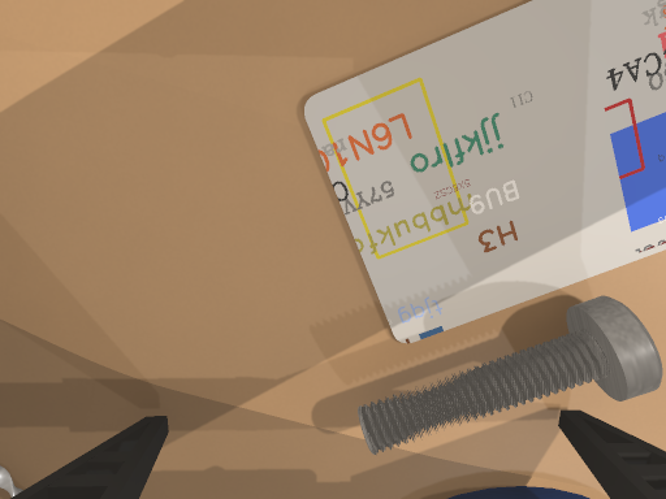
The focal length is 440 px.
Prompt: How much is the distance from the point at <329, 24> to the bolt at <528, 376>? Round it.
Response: roughly 3 inches

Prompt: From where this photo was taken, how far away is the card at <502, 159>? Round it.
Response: roughly 3 inches

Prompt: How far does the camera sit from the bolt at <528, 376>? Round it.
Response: roughly 3 inches

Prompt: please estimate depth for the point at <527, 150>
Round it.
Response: roughly 3 inches

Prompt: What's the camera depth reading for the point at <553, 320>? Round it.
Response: roughly 4 inches

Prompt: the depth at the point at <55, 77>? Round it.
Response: roughly 3 inches

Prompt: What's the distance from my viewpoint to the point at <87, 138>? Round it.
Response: roughly 3 inches

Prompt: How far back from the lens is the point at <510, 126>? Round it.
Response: roughly 3 inches

